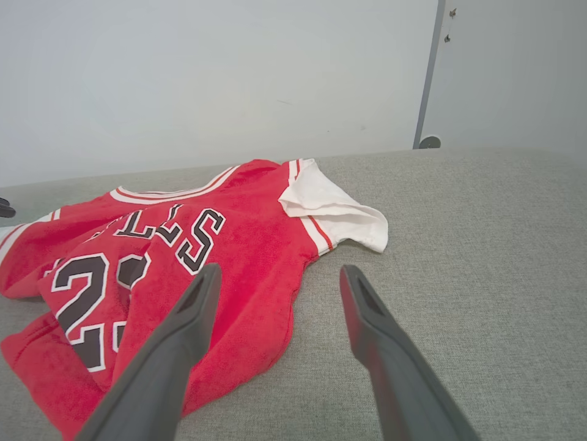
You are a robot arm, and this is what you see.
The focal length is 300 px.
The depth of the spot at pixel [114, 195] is 34.8 cm.
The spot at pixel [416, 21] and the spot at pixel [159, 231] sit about 49.1 cm from each other.
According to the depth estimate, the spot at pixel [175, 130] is 58.3 cm from the camera.
